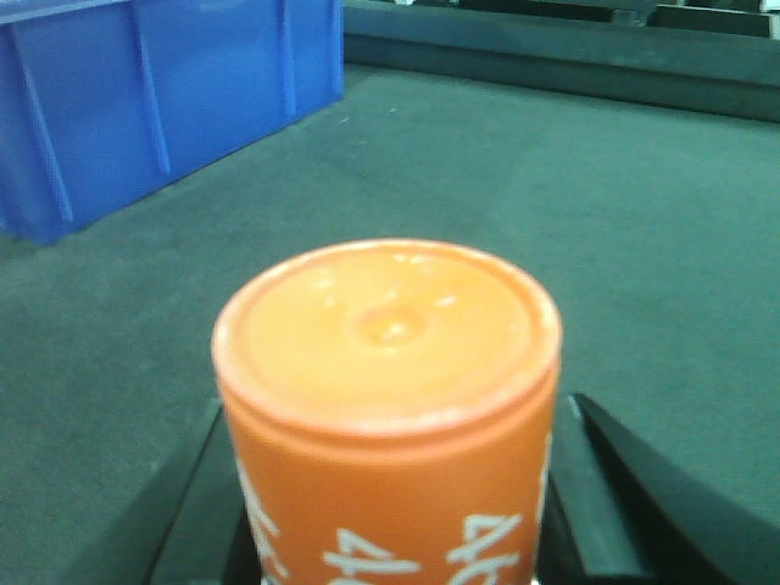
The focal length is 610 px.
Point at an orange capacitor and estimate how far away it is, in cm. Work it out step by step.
Position in the image: (388, 368)
Opposite edges: (226, 411), (552, 411)
Size in the image = 552 - 226 = 326 px
True size ≈ 3.8 cm
Depth = focal length * true size / size in the image = 610 * 3.8 / 326 = 7.1 cm
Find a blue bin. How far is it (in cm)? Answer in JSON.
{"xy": [126, 94], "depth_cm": 47.2}
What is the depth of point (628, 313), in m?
0.394
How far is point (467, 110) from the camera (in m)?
0.750
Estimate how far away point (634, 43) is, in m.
0.756
